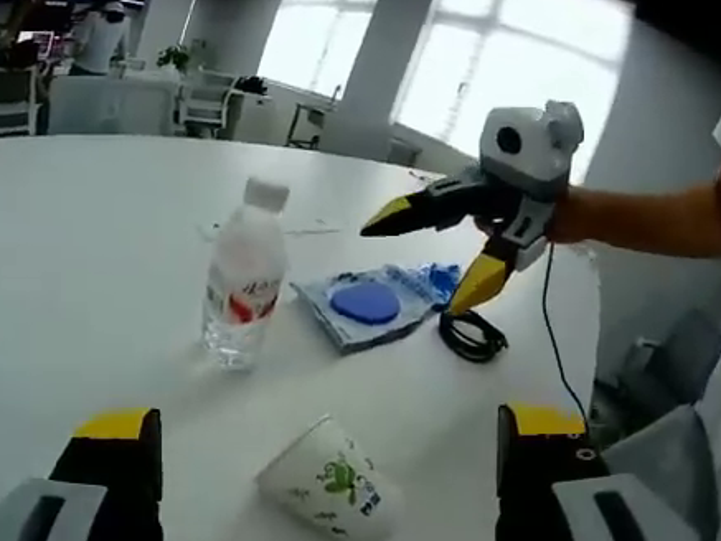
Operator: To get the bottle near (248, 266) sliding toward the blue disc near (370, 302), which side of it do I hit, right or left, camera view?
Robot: left
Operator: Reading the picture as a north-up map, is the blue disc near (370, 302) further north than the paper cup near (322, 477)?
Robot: yes
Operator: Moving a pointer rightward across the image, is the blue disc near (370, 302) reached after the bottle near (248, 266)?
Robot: yes
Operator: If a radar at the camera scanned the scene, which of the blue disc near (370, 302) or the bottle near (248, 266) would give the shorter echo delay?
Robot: the bottle
